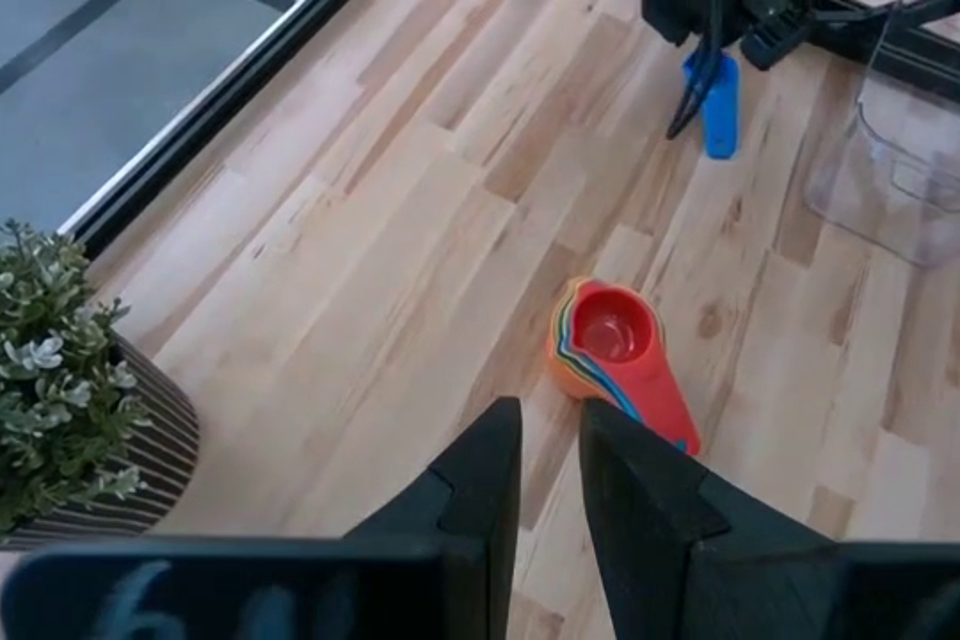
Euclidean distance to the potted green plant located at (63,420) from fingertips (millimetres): 246
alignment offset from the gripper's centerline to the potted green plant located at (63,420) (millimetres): left: 202 / down: 69
